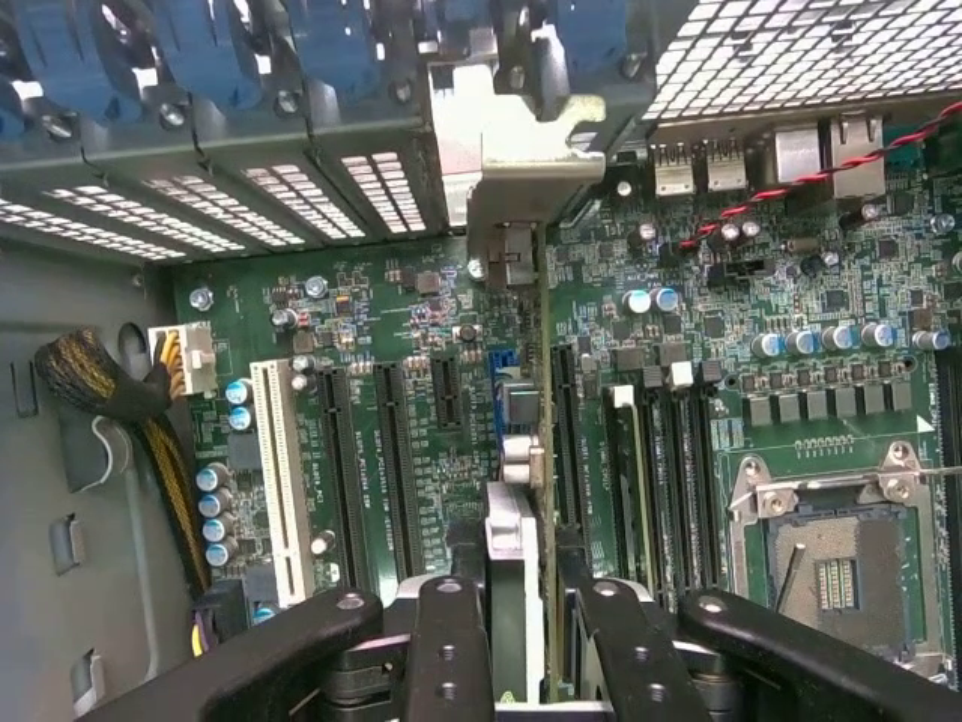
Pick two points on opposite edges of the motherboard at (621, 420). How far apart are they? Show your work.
Real size ≈ 28.0 cm
Opposite edges: (193, 420), (944, 420)
Size in pixels = 944 − 193 = 751 px
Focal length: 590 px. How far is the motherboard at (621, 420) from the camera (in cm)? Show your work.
Depth = focal length × real size ÷ size in pixels = 590 × 28.0 ÷ 751 = 22.0 cm
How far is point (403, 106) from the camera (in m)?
0.106
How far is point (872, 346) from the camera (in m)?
0.218
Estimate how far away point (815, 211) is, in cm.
20.6
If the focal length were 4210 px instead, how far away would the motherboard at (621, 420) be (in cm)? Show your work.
Depth = focal length × real size ÷ size in pixels = 4210 × 28.0 ÷ 751 = 157.0 cm
